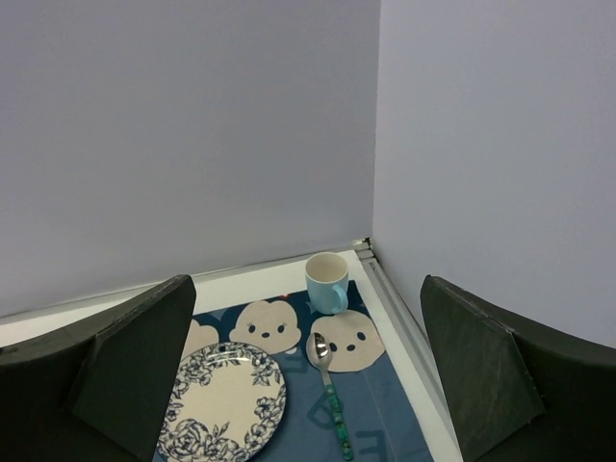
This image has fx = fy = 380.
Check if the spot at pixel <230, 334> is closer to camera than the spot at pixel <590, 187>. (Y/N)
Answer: N
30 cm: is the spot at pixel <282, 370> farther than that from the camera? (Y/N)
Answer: Y
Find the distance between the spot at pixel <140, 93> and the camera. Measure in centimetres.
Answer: Estimated at 61.3 cm.
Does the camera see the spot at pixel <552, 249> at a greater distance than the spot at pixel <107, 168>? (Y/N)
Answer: N
